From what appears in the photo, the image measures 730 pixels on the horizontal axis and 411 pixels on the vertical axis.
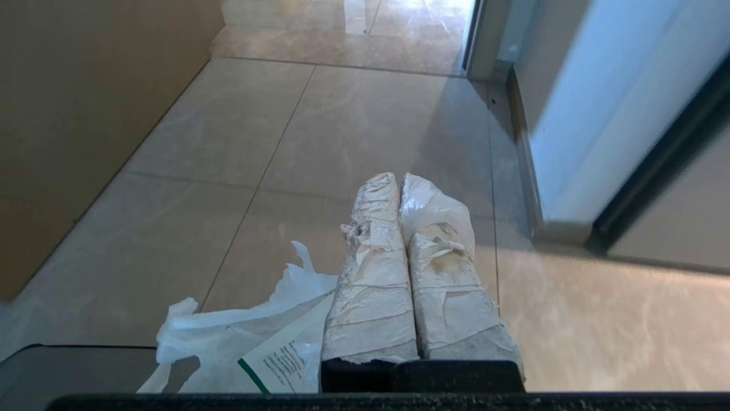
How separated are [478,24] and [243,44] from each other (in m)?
0.925

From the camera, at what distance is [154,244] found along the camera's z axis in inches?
35.08

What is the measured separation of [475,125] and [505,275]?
53.6cm

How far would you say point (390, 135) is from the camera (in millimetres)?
1142

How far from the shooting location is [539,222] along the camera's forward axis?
868mm

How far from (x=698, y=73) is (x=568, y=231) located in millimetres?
401

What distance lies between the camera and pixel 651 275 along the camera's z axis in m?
0.833

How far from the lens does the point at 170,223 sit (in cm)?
93.1

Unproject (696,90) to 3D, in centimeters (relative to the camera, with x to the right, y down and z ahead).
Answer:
(51.6, -18.0, 56.8)

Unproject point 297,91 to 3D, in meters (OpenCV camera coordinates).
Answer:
(-0.240, -0.404, 1.291)

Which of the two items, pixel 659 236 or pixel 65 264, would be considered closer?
pixel 659 236

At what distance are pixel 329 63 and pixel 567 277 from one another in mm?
1090

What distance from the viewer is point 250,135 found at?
1.144m

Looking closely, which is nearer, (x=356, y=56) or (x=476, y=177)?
(x=476, y=177)

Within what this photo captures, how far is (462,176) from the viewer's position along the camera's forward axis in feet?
3.380

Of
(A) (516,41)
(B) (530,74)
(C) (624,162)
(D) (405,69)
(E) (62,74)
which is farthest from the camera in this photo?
(D) (405,69)

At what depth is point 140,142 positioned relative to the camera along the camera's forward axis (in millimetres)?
1110
